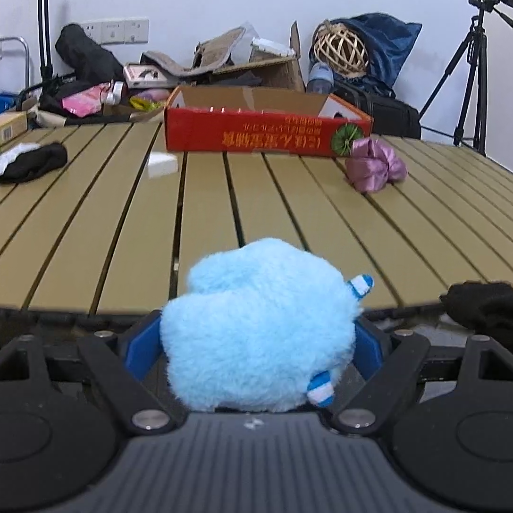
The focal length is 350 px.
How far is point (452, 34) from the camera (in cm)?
120.2
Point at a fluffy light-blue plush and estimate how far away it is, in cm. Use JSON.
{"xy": [266, 315], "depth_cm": 11.5}
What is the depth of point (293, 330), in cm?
11.4
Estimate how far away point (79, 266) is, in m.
0.28
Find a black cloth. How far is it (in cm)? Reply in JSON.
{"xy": [33, 163], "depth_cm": 43.2}
